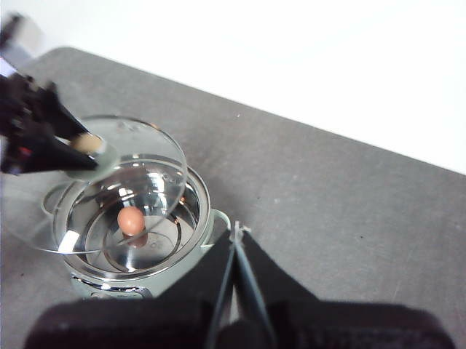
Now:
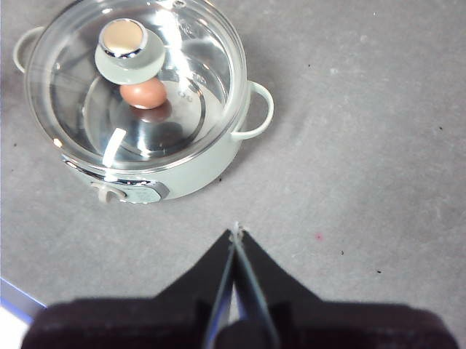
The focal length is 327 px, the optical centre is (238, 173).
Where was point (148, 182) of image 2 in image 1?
[137, 289]
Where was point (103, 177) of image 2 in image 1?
[99, 286]
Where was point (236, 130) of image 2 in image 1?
[204, 243]
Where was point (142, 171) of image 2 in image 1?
[132, 279]
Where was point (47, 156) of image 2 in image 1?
[49, 281]
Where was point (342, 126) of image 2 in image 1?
[287, 240]
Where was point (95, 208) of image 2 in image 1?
hidden
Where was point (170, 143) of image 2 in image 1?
[153, 262]
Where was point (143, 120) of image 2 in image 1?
[131, 245]
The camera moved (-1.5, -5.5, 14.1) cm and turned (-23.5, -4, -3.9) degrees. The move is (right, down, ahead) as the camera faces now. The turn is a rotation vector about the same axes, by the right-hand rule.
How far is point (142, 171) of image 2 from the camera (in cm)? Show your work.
Same point in image 1: (132, 279)
Lens distortion: small
Corrected for the turn = (132, 279) rotated by (23.5, 4, 3.9) degrees = (159, 134)
Disparity in y = 134 - 171 = -37 px
Pixels from centre = 134 - 173 = -39 px
Depth = (focal length * move down - pixels from centre * move ahead) / disparity = (327 * (-5.5) - (-39) * 14.1) / (-37) = (-1798.5 - (-549.9)) / (-37) = -1248.6 / (-37) = 33.7 cm
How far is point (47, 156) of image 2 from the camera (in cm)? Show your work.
Same point in image 1: (49, 281)
Lens distortion: small
Corrected for the turn = (49, 281) rotated by (23.5, 4, 3.9) degrees = (83, 131)
Disparity in x = 83 - 47 = 36 px
Pixels from centre = 83 - 238 = -155 px
Depth = (focal length * move right - pixels from centre * move ahead) / disparity = (327 * (-1.5) - (-155) * 14.1) / 36 = (-490.5 - (-2185.5)) / 36 = 1695 / 36 = 47.1 cm
